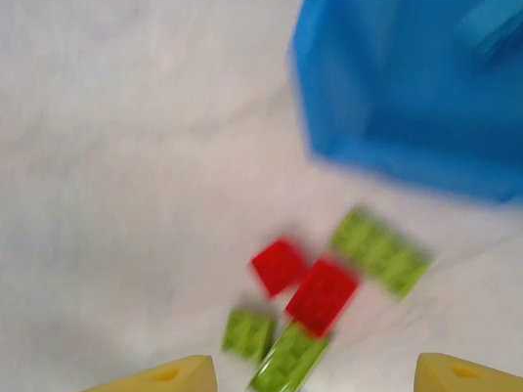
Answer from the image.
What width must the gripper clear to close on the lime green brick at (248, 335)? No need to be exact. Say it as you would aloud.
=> Three centimetres
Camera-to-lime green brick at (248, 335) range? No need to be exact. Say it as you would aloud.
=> Twenty-seven centimetres
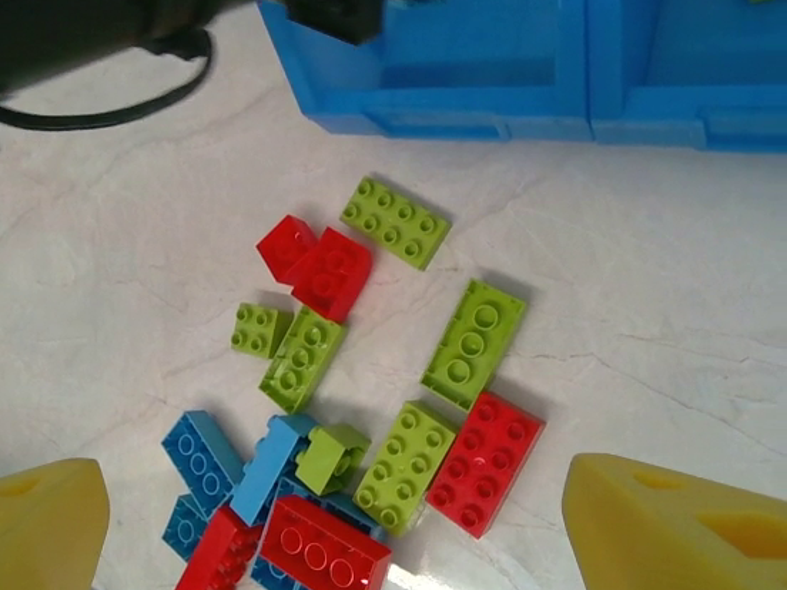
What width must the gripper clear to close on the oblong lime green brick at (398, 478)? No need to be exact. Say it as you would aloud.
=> Three centimetres
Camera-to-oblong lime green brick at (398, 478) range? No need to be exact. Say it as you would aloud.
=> Twenty-nine centimetres
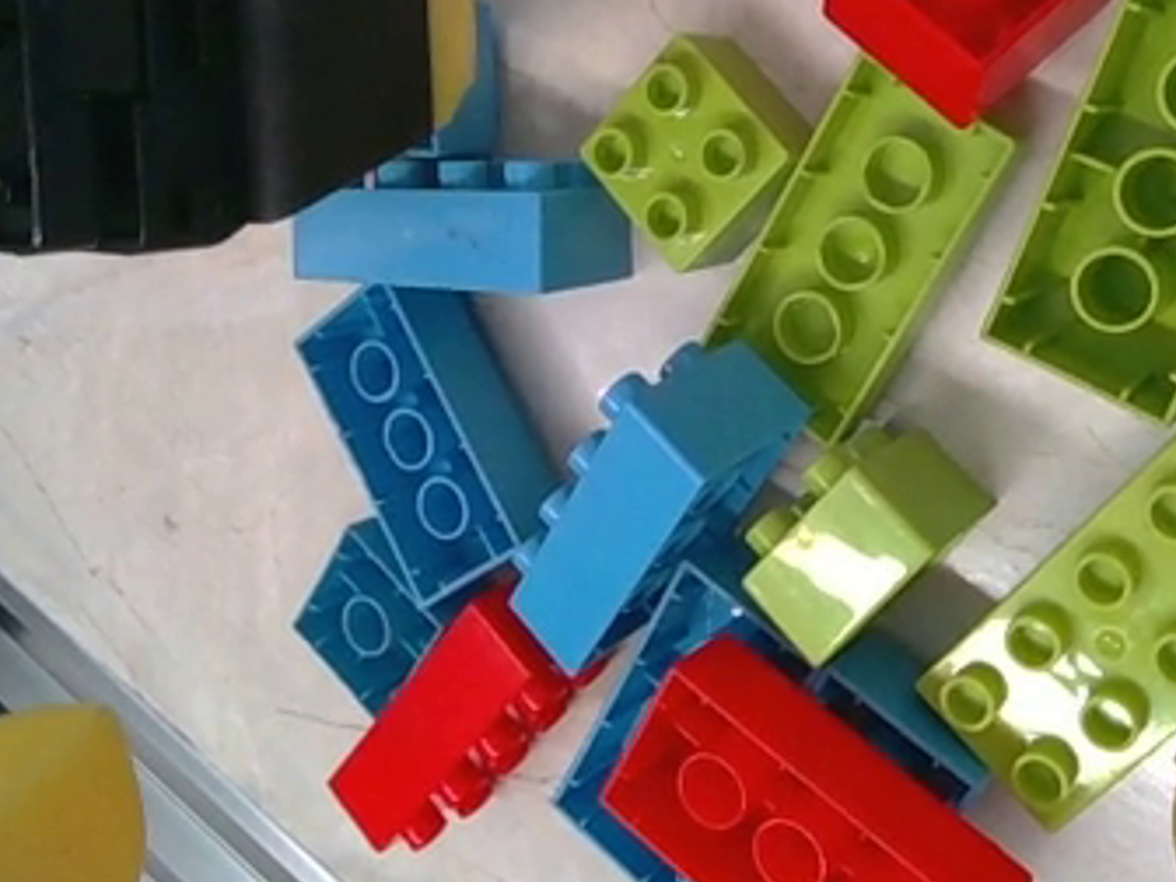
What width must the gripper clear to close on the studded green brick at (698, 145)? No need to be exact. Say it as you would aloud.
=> Three centimetres
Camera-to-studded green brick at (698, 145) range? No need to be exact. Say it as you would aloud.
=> Twenty-four centimetres
